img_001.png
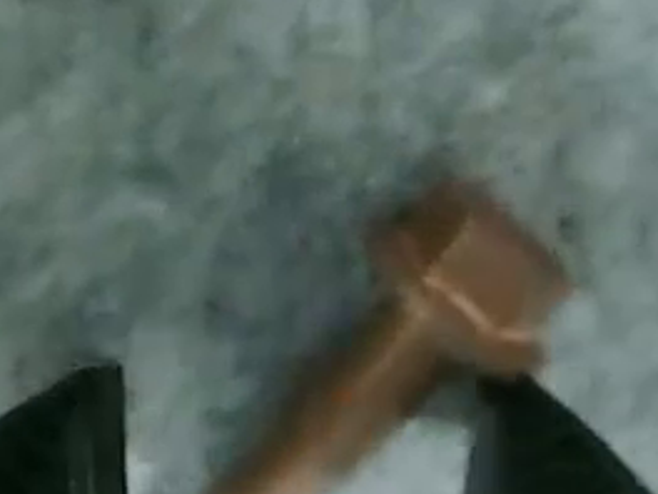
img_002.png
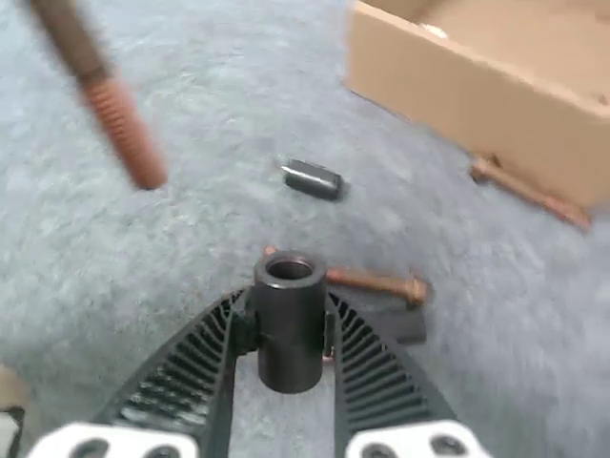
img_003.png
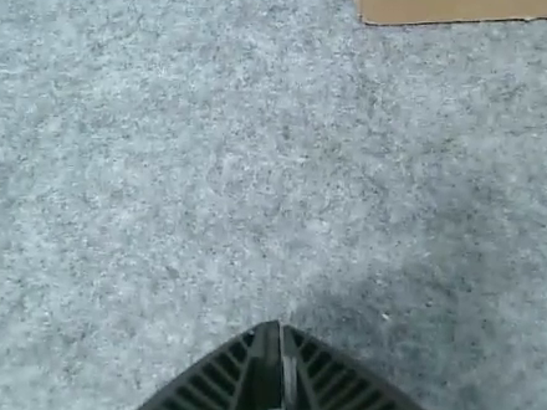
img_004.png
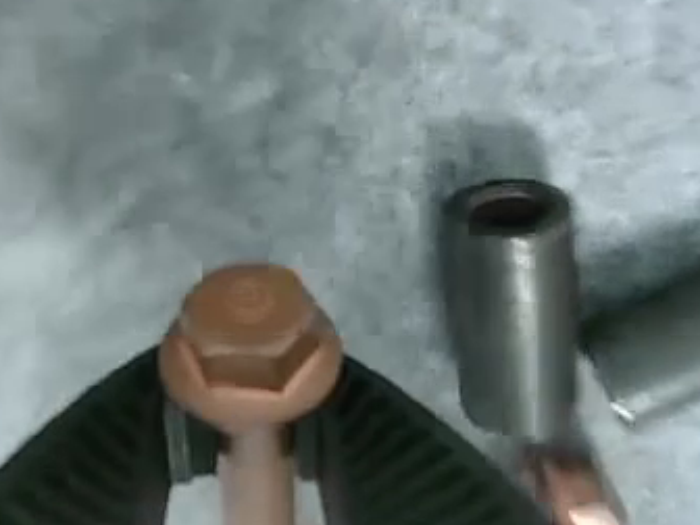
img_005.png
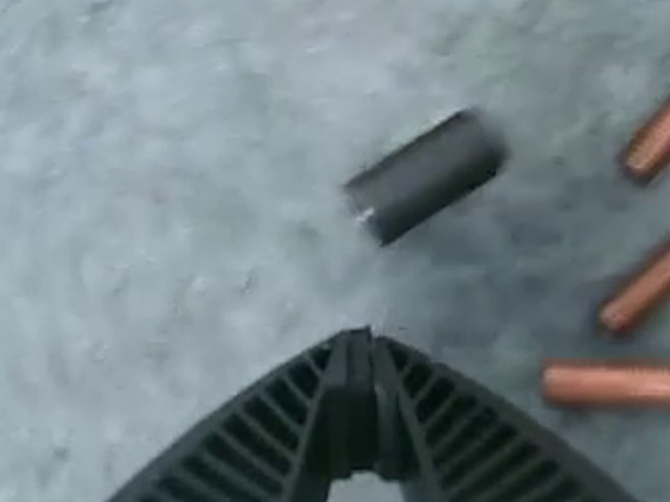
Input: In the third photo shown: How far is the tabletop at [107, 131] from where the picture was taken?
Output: Approximately 21.2 cm.
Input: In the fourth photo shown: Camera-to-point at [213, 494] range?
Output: Looks like 16.4 cm.
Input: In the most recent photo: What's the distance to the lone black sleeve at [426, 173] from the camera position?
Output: Around 20.9 cm.
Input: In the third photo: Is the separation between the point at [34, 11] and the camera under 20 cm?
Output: no
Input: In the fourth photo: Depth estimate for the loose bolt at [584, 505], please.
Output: 14.9 cm from the camera.
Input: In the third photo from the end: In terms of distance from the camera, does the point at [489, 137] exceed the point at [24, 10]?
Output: no
